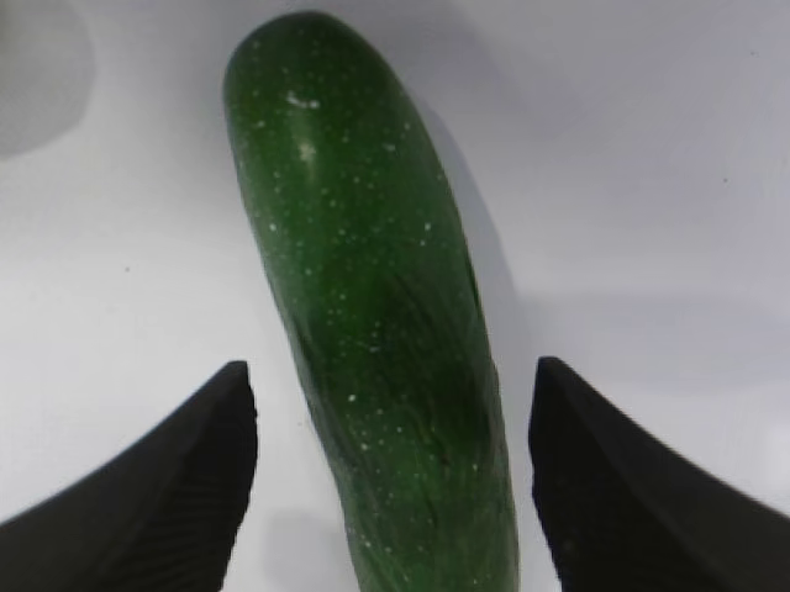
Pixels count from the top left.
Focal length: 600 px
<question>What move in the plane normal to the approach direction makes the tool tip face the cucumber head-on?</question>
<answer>left: 0.1 inches, up: 0.8 inches</answer>
